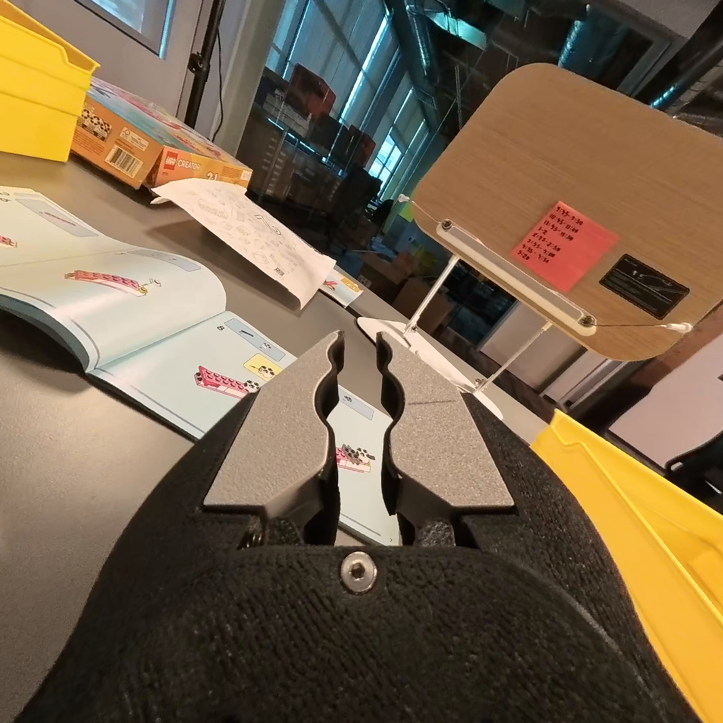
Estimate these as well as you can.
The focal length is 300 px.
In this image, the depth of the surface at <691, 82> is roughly 2.07 meters.
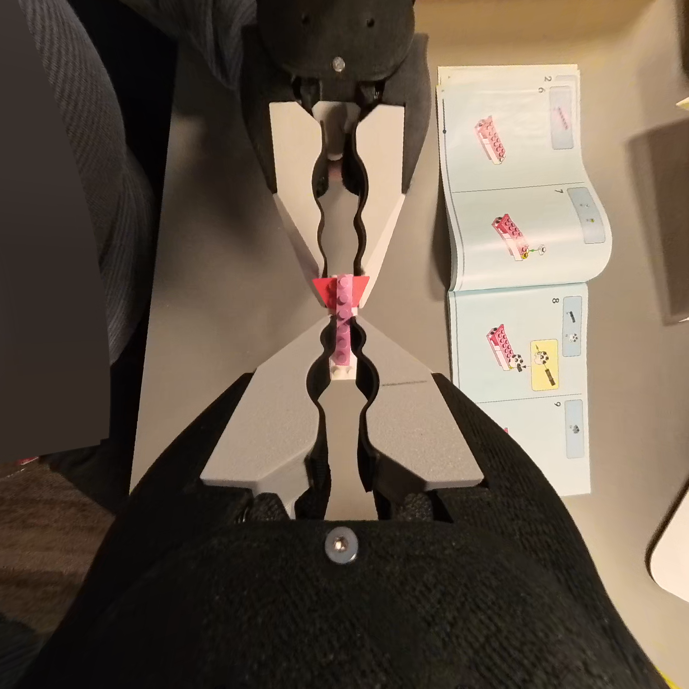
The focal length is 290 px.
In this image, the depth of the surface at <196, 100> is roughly 0.24 meters.
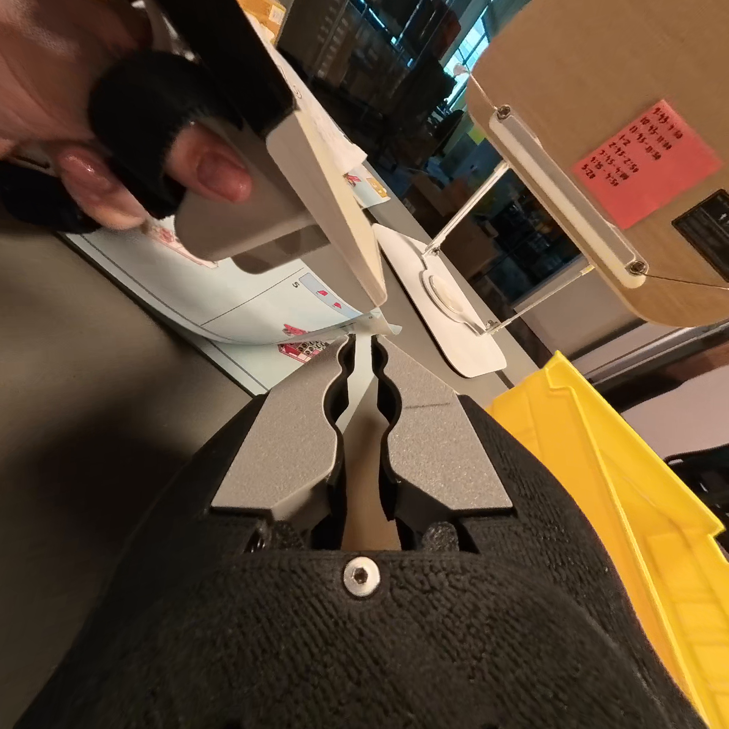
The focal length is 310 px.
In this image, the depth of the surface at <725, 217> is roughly 0.25 meters.
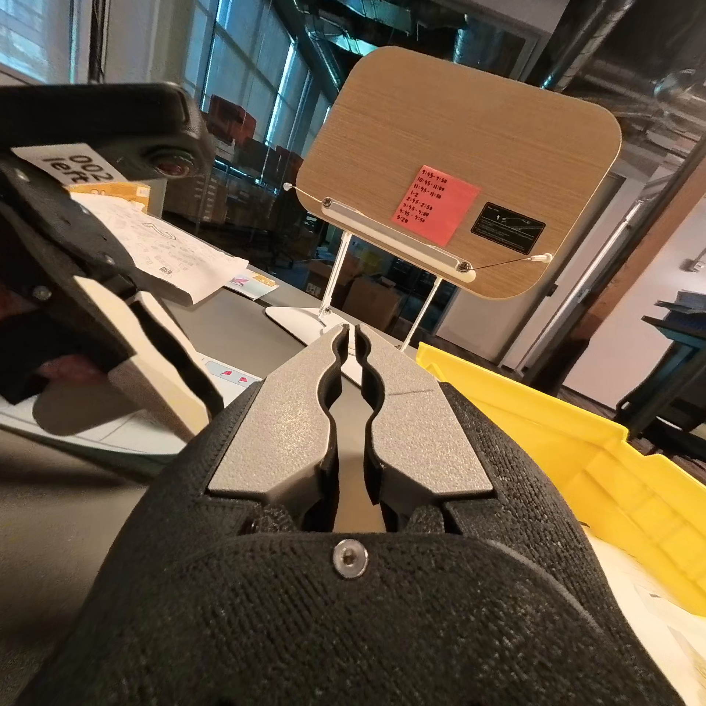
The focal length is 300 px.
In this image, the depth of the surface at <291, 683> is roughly 0.04 meters.
